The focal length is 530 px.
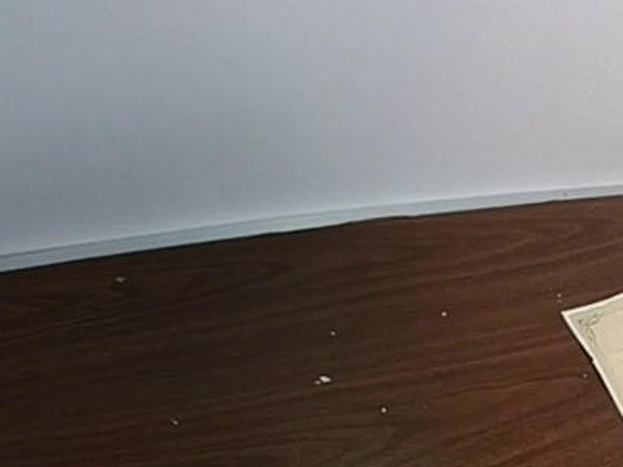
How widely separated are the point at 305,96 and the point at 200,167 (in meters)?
0.120

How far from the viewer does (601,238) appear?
1.968 ft

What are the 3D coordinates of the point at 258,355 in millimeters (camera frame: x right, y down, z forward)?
(-45, 102, 435)

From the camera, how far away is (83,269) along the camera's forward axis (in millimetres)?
479

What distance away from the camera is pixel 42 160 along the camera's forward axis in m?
0.435

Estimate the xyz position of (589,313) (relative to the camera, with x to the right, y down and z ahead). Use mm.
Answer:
(297, 82, 504)

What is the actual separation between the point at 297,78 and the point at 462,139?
21.2 centimetres

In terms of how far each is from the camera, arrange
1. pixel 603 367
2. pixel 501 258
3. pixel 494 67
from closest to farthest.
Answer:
pixel 603 367
pixel 494 67
pixel 501 258

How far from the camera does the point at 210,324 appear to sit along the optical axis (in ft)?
1.484

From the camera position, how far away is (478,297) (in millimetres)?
507

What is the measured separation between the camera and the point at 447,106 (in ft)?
1.738

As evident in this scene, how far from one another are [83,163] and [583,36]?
534 millimetres

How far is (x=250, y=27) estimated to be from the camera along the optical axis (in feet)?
1.360

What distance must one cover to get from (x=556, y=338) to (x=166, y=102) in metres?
0.432

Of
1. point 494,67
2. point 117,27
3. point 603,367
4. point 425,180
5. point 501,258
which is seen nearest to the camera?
point 117,27

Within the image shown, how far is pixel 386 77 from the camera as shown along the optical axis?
0.485 meters

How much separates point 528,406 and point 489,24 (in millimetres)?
363

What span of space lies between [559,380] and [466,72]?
1.038 ft

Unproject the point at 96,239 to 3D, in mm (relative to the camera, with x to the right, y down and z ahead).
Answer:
(-222, 4, 512)

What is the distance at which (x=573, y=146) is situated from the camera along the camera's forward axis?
0.626 metres

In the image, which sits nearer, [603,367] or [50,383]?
[50,383]

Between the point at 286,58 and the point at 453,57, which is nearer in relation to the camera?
the point at 286,58

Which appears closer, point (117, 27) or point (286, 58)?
point (117, 27)
